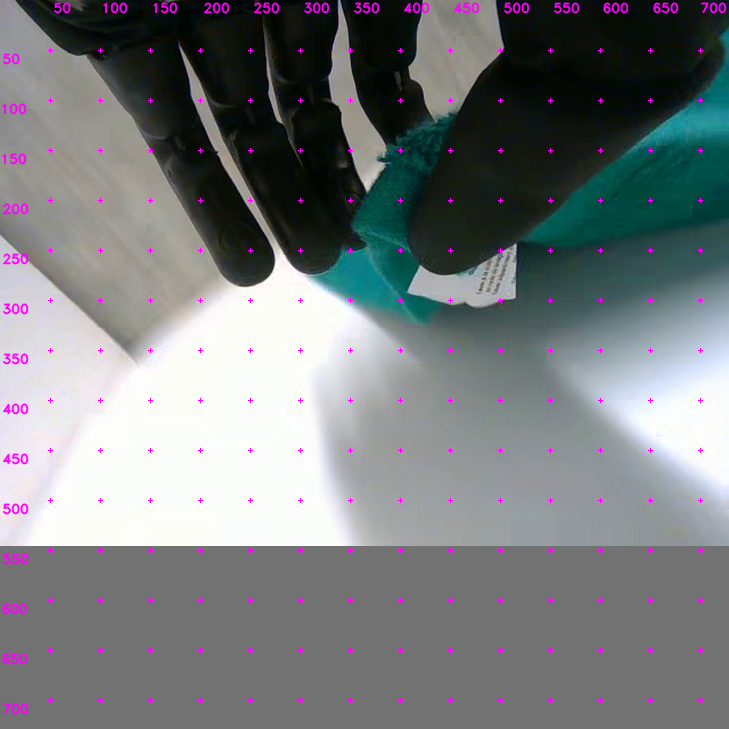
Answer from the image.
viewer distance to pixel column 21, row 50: 18.5 inches
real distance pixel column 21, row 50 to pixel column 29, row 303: 10.6 inches
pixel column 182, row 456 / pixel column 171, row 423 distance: 2.8 inches
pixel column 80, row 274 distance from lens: 21.5 inches
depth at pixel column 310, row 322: 13.9 inches
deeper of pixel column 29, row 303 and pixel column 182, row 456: pixel column 29, row 303
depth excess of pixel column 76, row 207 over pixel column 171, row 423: 6.4 inches
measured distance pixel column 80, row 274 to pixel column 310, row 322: 14.4 inches
